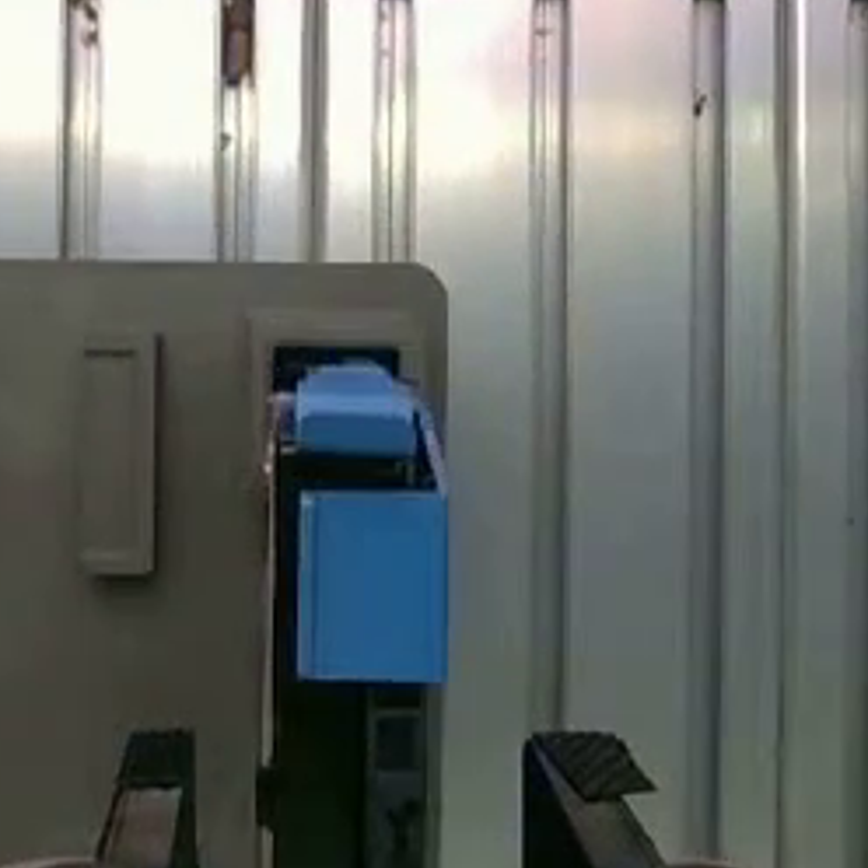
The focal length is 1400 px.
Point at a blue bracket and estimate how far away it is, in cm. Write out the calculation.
Pixel: (376, 512)
Edges: (298, 527), (445, 523)
Span in pixels = √((445 - 298)² + (527 - 523)²) = 147 px
Actual span ≈ 2.0 cm
Depth = focal length · actual span / span in pixels = 1400 · 2.0 / 147 = 19.0 cm
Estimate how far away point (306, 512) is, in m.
0.192
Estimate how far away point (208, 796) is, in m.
0.341
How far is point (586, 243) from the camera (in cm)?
35.4
